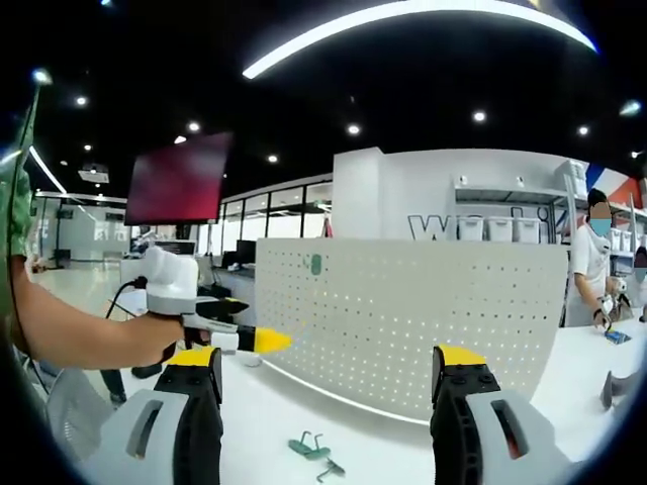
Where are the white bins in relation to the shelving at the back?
The white bins are sitting on the shelving.
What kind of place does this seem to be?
It looks like an indoor lab or workshop with a dark ceiling, computer screens and work tables.
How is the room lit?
It is brightly lit by small round ceiling lights and long strip lights, one of which looks curved.
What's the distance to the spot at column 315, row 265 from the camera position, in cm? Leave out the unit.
45.8
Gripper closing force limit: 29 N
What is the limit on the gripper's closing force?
29 N
